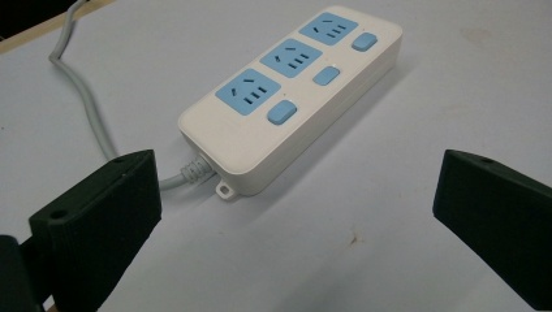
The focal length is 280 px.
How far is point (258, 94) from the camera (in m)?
0.186
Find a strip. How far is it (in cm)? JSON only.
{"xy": [293, 91], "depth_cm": 18.3}
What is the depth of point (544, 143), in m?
0.170
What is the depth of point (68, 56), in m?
0.305
